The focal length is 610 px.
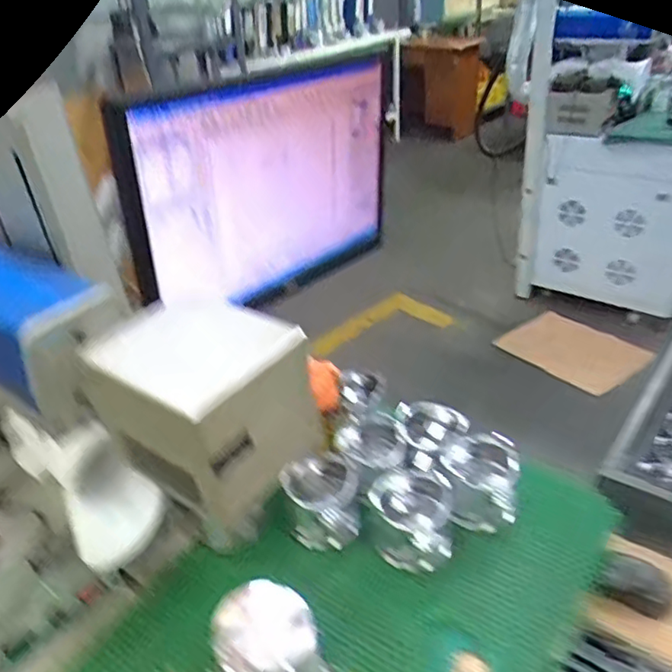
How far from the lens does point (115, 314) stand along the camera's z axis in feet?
1.568

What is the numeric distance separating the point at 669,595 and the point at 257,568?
1.682 feet

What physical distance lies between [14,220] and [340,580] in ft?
1.770

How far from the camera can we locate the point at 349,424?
0.872 m

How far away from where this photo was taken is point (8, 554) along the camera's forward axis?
654mm

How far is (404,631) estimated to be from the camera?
673 mm

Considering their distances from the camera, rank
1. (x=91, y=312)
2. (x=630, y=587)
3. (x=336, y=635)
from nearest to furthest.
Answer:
(x=91, y=312) < (x=336, y=635) < (x=630, y=587)

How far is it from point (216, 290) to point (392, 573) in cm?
40.9

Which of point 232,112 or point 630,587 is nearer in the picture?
point 232,112

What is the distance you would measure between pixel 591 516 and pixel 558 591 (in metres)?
0.134

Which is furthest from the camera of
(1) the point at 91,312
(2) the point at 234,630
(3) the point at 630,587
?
(3) the point at 630,587

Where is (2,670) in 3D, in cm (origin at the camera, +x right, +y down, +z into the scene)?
(-36.5, 36.6, 66.4)

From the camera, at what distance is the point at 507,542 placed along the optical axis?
789 mm

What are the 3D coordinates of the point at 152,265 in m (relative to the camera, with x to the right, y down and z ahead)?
(-0.205, -0.079, 0.680)

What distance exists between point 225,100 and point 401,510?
533mm

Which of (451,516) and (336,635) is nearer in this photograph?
(336,635)

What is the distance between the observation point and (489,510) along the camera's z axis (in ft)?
2.536

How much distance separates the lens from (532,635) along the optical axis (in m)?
0.706

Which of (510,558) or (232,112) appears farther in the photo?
(510,558)

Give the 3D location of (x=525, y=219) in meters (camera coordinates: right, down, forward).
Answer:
(0.871, -0.538, 2.793)

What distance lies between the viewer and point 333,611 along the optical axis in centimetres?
69.1

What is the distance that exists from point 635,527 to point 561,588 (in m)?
0.168

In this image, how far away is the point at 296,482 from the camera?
80.8 cm
